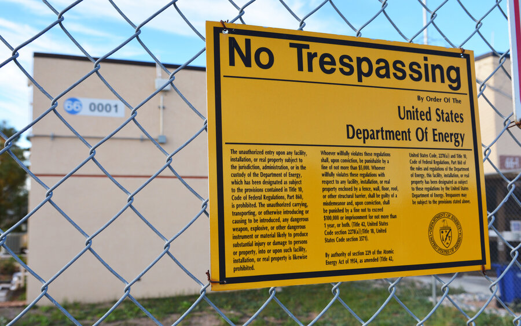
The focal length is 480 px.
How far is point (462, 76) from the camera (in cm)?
57.5
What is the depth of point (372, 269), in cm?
50.5
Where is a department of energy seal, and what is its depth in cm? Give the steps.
Position in the image: (445, 233)
Endpoints: (443, 212), (448, 254)
Span in pixels = sqrt((448 - 443)^2 + (254 - 212)^2) = 42 px
Real span ≈ 4.7 cm
Distance from the camera = focal length * real span / span in pixels = 480 * 4.7 / 42 = 53.7 cm
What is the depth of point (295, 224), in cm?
48.2
